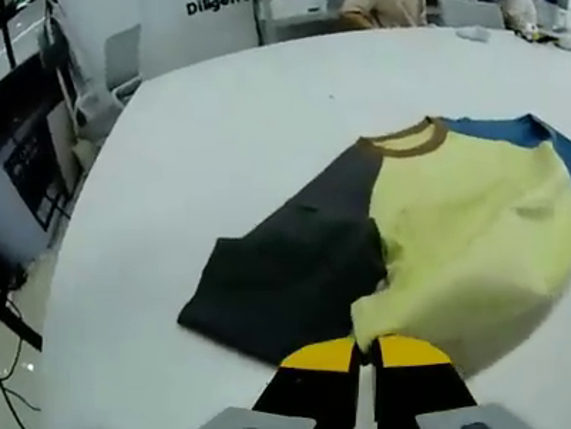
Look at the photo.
Judging by eye, the brown collar at column 409, row 138 is 37 cm from the camera.
The white table at column 178, row 147 and the blue sleeve at column 531, row 134 are 57 cm apart.
Going straight from the dark grey sleeve at column 291, row 281 to the brown collar at column 409, row 138 covers 26 cm.
Comparing the dark grey sleeve at column 291, row 281 with the blue sleeve at column 531, row 134, the nearer to the camera is the dark grey sleeve.
